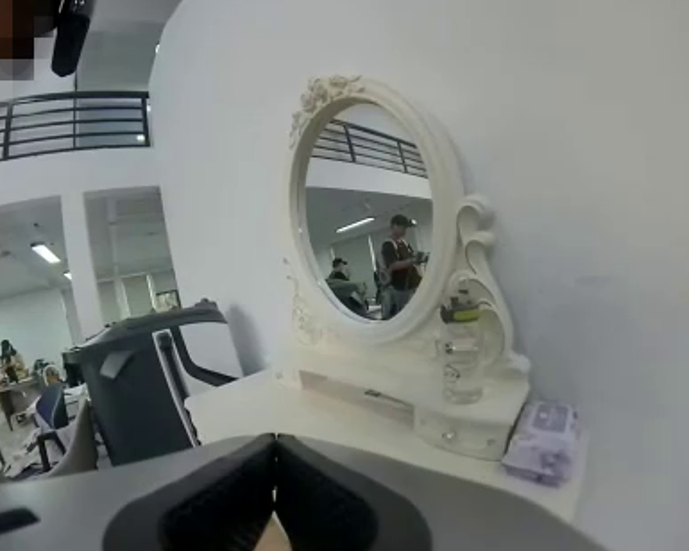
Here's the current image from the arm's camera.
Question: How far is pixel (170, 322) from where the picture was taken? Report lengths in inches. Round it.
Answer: 36 in

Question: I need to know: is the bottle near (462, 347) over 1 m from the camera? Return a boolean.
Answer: false

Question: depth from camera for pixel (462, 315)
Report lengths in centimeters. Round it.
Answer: 42 cm

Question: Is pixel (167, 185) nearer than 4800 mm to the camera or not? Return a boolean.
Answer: true

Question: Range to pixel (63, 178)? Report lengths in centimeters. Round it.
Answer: 163 cm

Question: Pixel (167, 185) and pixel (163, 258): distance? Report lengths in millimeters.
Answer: 2733 mm

